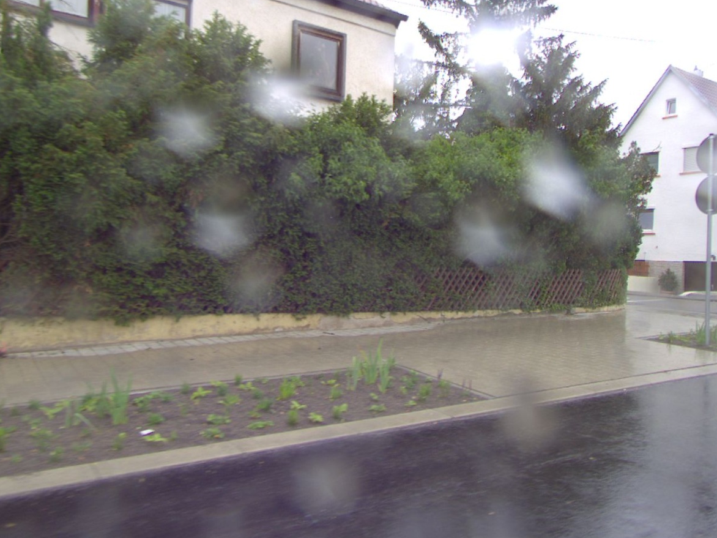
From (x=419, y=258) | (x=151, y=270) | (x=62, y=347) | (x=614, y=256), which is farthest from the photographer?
(x=614, y=256)

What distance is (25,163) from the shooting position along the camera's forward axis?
21.5 ft

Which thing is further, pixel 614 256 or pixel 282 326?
pixel 614 256

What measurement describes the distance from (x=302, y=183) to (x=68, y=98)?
3.32m

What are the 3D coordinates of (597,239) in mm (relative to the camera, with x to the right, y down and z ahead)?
(5256, -629, 13741)

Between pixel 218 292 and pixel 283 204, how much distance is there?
61.9 inches

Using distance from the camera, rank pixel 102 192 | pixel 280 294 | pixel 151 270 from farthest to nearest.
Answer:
1. pixel 280 294
2. pixel 151 270
3. pixel 102 192

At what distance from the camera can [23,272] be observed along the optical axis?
735 centimetres

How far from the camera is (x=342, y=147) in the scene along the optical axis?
29.4 feet

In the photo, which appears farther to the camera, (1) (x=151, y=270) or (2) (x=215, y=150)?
(1) (x=151, y=270)

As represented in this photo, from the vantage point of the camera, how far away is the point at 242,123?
800cm

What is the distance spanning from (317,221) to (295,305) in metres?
1.39

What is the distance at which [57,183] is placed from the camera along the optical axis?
6.71 meters

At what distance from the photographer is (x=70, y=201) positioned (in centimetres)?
706

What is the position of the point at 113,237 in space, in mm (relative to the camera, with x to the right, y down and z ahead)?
(-3152, -384, 7521)

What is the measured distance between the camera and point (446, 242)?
36.9ft

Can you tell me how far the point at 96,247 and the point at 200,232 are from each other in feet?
4.82

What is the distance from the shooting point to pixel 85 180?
6.89 m

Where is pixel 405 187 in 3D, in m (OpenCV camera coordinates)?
(0.72, -1.23, 9.49)

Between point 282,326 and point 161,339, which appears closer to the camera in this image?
point 161,339

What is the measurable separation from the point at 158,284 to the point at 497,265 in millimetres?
6775

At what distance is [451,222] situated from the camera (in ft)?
36.2

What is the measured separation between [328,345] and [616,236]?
7814mm
